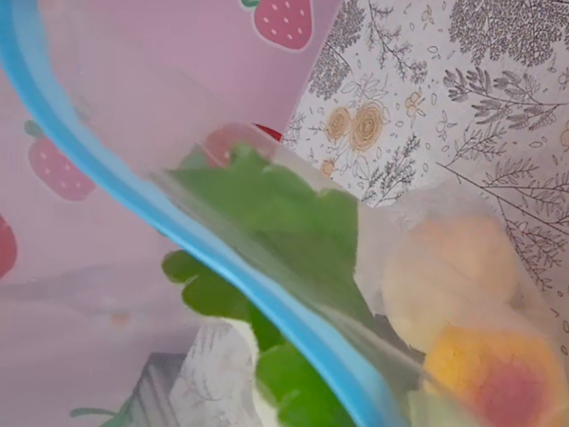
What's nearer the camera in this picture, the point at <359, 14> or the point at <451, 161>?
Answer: the point at <451, 161>
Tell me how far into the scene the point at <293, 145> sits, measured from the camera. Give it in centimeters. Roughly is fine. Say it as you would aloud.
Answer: fifty-seven centimetres
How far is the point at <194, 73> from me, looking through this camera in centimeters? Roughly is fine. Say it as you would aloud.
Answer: sixty centimetres
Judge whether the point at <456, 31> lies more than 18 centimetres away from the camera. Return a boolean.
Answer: true
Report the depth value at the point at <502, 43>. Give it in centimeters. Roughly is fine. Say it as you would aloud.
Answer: thirty-eight centimetres
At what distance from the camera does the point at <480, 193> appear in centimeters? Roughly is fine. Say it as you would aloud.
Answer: thirty-six centimetres
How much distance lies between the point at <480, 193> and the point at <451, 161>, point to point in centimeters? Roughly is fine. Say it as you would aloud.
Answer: four centimetres
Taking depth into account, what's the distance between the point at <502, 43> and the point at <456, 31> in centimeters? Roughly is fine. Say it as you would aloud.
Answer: five centimetres
